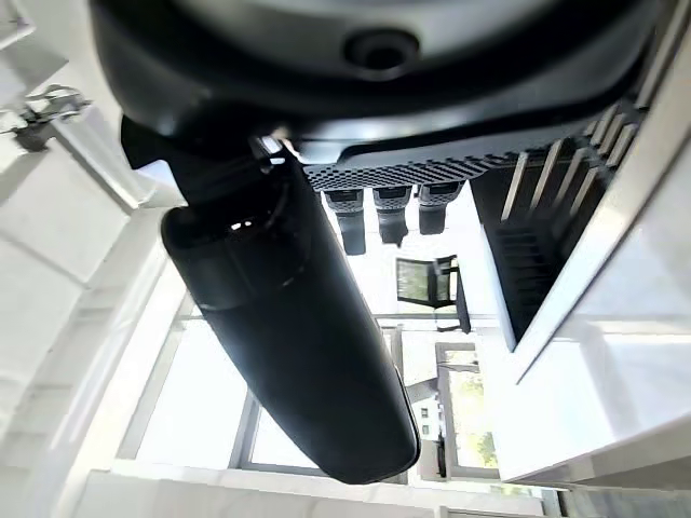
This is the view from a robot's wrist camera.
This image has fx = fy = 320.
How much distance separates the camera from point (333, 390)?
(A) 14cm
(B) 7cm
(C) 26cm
B

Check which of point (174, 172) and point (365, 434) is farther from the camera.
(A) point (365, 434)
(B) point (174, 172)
A

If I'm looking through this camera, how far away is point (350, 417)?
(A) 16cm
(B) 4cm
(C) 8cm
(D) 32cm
C

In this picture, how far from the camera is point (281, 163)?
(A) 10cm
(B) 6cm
B

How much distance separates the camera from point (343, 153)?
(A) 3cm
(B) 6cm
B

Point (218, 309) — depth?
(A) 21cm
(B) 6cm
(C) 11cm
B

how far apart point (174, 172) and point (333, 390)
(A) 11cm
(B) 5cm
B

